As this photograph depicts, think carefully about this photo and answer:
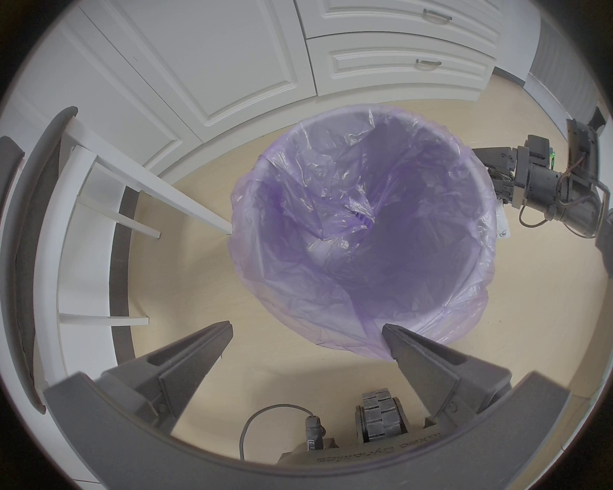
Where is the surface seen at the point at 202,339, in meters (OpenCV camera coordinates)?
(-0.050, 0.045, 0.065)

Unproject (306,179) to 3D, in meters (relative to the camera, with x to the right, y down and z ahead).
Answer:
(0.000, -0.075, 0.181)

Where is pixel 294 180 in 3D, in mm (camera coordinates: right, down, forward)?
(-13, -71, 171)

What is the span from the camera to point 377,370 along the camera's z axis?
27.4 centimetres

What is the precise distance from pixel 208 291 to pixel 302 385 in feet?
1.106

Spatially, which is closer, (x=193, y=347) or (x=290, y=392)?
(x=193, y=347)

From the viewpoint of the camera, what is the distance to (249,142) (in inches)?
20.43

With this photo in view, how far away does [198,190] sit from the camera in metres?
0.515

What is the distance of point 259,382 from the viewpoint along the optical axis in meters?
0.315

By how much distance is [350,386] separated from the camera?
27.6 cm

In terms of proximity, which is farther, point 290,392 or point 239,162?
point 239,162

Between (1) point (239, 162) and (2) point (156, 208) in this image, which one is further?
(2) point (156, 208)

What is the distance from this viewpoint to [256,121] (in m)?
0.449

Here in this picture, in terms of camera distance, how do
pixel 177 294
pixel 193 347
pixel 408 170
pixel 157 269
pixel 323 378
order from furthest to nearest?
pixel 157 269 → pixel 177 294 → pixel 323 378 → pixel 408 170 → pixel 193 347

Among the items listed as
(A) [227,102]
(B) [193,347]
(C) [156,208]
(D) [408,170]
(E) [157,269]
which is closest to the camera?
(B) [193,347]

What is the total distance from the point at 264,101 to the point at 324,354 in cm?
67.6

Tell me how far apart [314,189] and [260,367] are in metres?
0.394

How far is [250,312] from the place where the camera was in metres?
0.364

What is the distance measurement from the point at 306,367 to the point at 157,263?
614 mm

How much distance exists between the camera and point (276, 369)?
0.317 m

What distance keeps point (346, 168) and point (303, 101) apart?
1.384 feet

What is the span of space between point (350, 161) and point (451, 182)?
0.123 m

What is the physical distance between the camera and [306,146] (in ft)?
0.542
